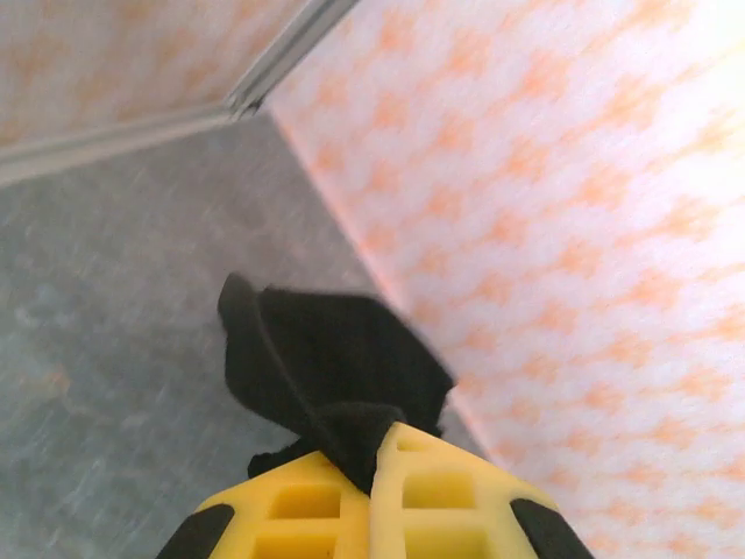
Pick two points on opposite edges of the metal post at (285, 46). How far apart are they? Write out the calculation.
True size ≈ 4.1 cm
Endpoints: (277, 38), (300, 61)
Apparent size = √((300 - 277)² + (61 - 38)²) = 33 px
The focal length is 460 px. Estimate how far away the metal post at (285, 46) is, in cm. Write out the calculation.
Depth = focal length · true size / apparent size = 460 · 4.1 / 33 = 57.2 cm
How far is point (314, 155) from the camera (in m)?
0.701
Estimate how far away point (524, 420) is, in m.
0.735
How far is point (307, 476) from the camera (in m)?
0.073
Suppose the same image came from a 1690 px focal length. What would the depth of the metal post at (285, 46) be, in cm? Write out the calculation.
Depth = focal length · true size / apparent size = 1690 · 4.1 / 33 = 210.0 cm
